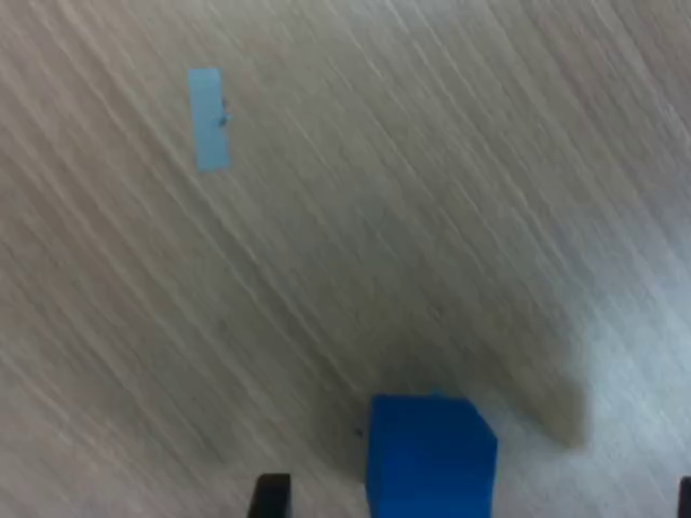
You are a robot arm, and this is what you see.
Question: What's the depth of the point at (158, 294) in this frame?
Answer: Somewhere near 16.2 cm.

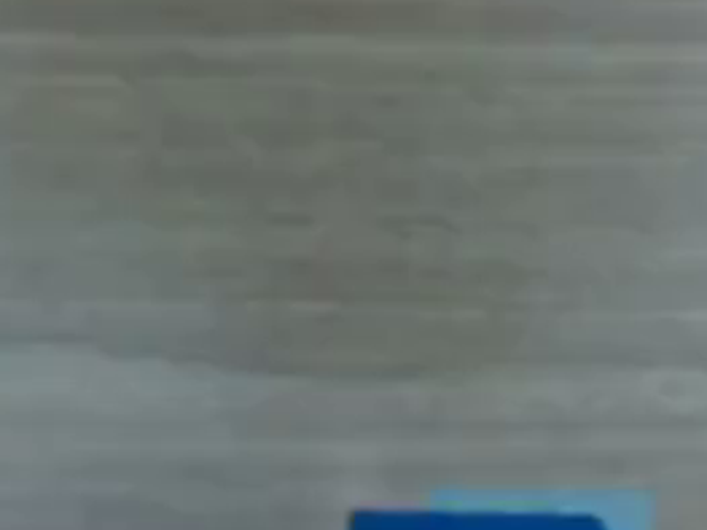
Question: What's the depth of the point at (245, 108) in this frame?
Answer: Somewhere near 18.3 cm.

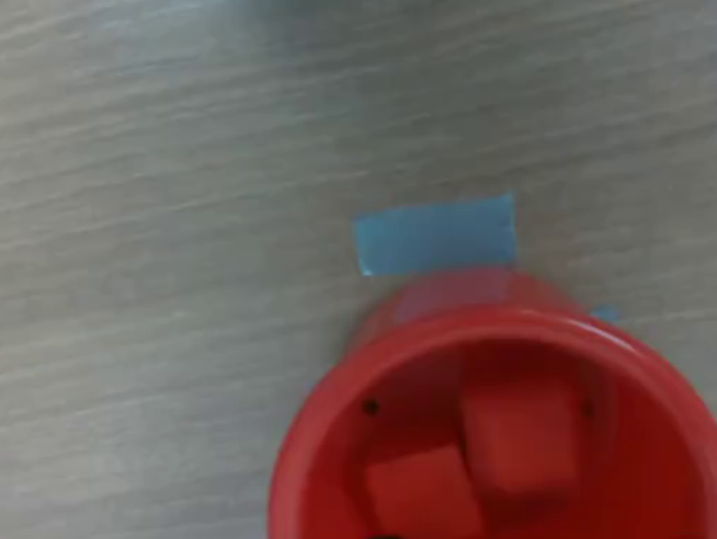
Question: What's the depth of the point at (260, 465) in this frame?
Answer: Somewhere near 25.9 cm.

